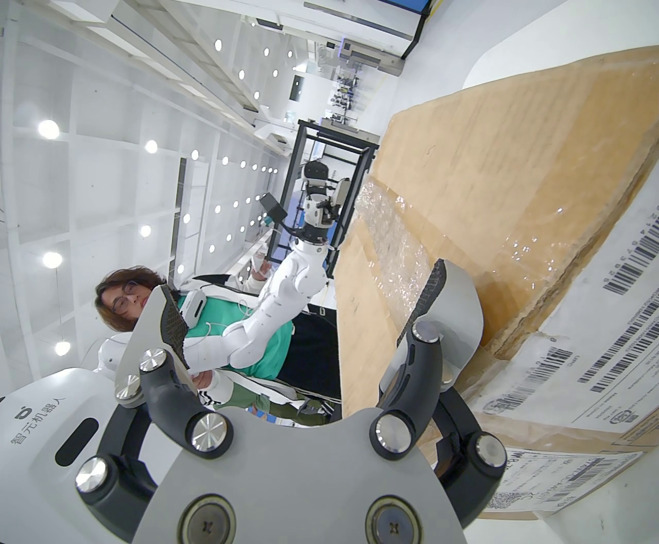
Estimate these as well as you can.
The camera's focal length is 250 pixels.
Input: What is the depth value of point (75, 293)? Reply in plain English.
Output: Point (75, 293) is at a depth of 3.035 meters.
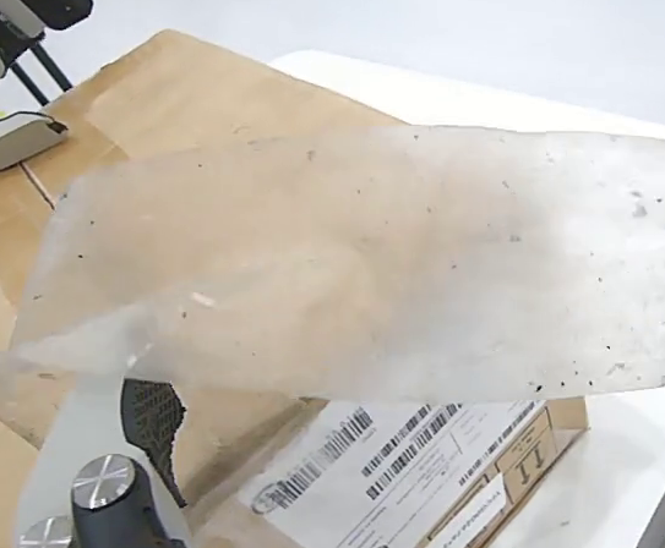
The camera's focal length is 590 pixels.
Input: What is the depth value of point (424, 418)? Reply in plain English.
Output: Point (424, 418) is at a depth of 0.190 meters.
